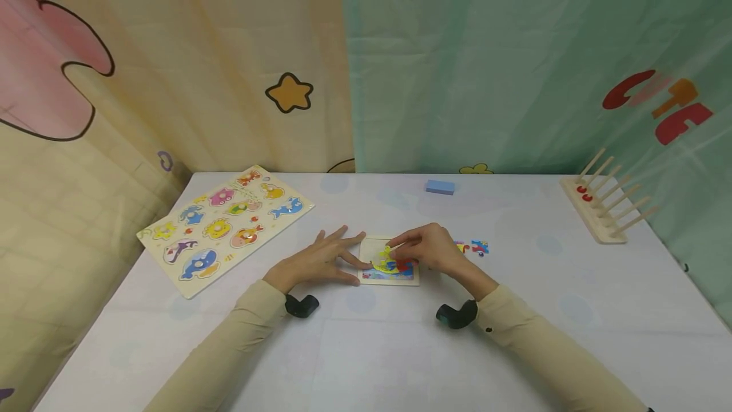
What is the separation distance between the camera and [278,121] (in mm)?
562

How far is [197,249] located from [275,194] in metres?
0.194

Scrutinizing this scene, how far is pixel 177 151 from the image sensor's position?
2.032 feet

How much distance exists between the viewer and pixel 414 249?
426 millimetres

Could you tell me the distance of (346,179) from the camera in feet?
2.117

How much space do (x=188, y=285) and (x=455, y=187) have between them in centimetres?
57.5

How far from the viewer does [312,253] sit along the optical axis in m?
0.430

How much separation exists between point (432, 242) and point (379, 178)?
29.4 cm

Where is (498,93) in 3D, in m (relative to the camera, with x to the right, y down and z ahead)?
(0.239, -0.231, 0.488)

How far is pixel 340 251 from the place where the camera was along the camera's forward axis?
444 mm

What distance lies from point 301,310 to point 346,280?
8.6 centimetres

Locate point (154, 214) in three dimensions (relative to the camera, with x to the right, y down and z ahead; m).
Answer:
(-0.484, 0.020, 0.601)

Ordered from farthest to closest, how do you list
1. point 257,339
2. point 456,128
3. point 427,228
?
point 456,128, point 427,228, point 257,339

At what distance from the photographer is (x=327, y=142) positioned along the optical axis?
1.988 feet

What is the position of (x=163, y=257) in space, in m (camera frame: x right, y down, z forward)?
(-0.393, 0.109, 0.509)

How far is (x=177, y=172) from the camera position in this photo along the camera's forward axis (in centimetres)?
70.0

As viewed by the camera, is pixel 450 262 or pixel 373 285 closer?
pixel 450 262

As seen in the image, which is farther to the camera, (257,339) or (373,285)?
(373,285)

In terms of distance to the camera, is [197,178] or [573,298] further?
[197,178]

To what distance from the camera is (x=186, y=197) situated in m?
0.606

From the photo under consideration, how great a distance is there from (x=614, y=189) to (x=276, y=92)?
0.693 metres

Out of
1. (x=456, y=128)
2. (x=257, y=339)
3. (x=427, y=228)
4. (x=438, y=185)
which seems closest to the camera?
(x=257, y=339)

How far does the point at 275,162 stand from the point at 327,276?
378 mm
